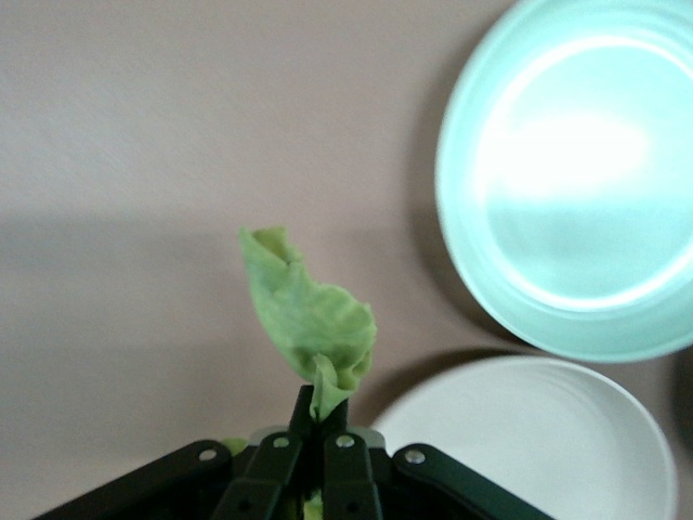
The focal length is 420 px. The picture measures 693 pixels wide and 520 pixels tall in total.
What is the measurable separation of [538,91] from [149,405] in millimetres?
276

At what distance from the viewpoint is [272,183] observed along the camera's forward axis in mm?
223

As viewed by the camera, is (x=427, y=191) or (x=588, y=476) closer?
(x=427, y=191)

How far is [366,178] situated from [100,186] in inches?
5.51

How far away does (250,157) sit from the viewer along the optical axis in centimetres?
22.0

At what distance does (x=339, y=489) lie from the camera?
0.093 metres

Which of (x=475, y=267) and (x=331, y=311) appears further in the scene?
(x=475, y=267)

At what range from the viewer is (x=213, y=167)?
22.0 cm

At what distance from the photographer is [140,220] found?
0.222 meters

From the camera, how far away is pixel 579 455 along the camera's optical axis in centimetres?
25.6

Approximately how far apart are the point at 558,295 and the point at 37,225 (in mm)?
285

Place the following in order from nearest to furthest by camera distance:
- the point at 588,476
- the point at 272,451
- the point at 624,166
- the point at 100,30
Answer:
the point at 272,451 → the point at 100,30 → the point at 624,166 → the point at 588,476

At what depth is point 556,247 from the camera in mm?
233

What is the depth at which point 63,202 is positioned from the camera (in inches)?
8.58

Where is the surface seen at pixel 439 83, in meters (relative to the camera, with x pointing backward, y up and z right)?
(-0.220, 0.095, 0.047)

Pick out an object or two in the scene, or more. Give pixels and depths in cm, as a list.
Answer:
- lettuce (309,316): 14.9 cm

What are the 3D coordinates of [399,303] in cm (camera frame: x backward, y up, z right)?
(-24.0, -2.2, 2.8)

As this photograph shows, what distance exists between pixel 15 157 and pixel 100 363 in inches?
4.58
